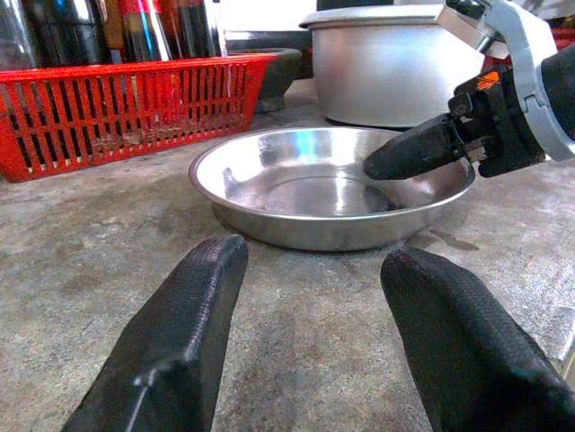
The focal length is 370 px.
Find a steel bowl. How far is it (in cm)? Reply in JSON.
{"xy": [292, 188], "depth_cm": 27.0}
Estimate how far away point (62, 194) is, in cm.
27.9
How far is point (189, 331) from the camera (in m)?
0.061
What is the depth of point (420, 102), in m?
0.404
